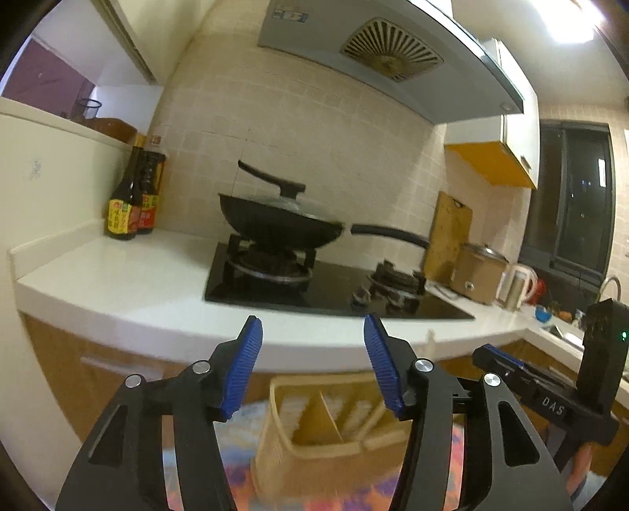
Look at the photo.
- pixel 355,177 z distance from camera: 90.7 centimeters
- camera-to-pixel 225,135 distance: 71.1 centimeters
- depth gap pixel 164,116 vs pixel 219,337: 34.2 centimeters
- deeper object, pixel 353,188 vs pixel 335,426: pixel 353,188
